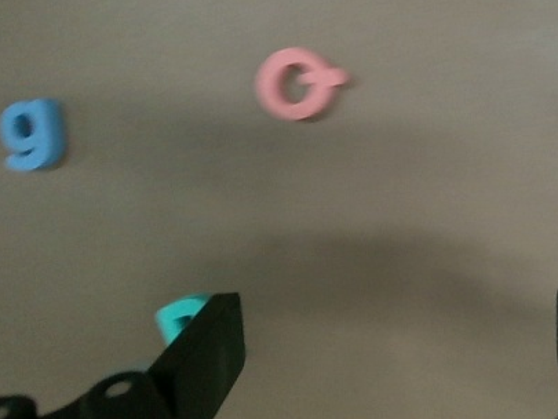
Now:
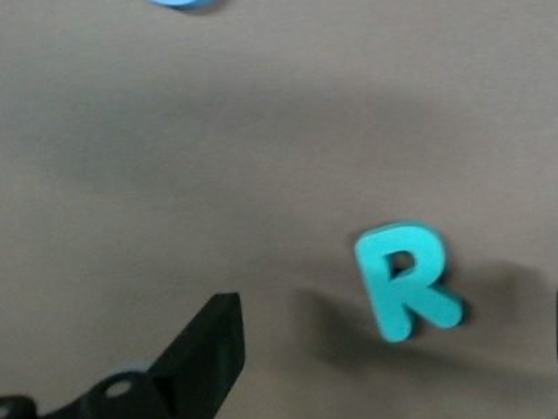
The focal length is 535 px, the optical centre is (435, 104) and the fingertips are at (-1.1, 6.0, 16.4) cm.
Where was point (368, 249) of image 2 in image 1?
[165, 315]
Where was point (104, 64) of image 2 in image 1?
out of view
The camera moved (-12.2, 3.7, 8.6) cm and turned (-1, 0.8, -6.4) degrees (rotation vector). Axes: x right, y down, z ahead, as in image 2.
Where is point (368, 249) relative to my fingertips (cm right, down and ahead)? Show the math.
Same point in image 1: (165, 315)
Lens distortion: small
With the camera's turn undone = (165, 315) rotated by (1, -0.8, 6.4) degrees = (136, 274)
Parallax in x = 136 - 368 = -232 px
Pixels from centre = 136 - 435 = -299 px
Depth = (focal length · move right - pixels from centre · move ahead) / parallax = (535 · (-12.2) - (-299) · 8.6) / (-232) = (-6527 - (-2571.4)) / (-232) = -3955.6 / (-232) = 17.1 cm
Right of the camera = (x - centre x) · depth / focal length = (368 - 435) · 17.1 / 535 = -2.1 cm
Down from the camera = (y - centre y) · depth / focal length = (249 - 104) · 17.1 / 535 = 4.6 cm
Offset = (right, down, depth) - fingertips = (-2.1, 4.6, 17.1) - (-1.1, 6.0, 16.4) = (-1.0, -1.4, 0.7) cm
Is that point where the fingertips would close? maybe
